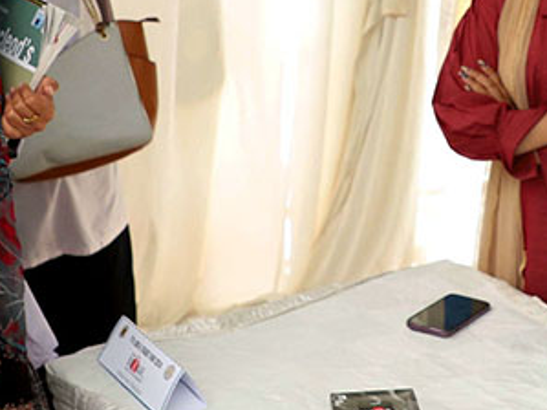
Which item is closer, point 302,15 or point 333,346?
point 333,346

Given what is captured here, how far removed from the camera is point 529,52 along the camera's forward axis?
244 centimetres

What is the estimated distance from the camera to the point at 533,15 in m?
2.44

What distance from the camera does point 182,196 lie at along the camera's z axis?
3.73 m

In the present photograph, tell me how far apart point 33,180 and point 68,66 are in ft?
0.80

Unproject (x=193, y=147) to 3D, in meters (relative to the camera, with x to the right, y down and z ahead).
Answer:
(-0.24, -0.18, 3.71)

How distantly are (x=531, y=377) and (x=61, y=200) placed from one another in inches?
42.8

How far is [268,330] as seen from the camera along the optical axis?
6.47 feet

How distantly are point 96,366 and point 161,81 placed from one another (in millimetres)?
1814

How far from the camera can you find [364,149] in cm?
399

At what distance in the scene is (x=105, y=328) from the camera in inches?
105

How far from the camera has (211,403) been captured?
1.75m

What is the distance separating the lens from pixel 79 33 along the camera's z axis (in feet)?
7.52

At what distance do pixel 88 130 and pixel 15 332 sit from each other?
0.52 metres

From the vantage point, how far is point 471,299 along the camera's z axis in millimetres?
2061

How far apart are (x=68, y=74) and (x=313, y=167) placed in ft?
6.02

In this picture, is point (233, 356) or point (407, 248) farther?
point (407, 248)

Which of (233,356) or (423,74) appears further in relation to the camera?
(423,74)

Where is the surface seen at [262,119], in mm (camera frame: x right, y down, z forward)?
(-34, -265, 3802)

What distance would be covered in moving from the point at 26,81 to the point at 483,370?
2.68ft

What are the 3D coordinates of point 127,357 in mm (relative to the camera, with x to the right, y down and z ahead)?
(-211, 219, 1790)
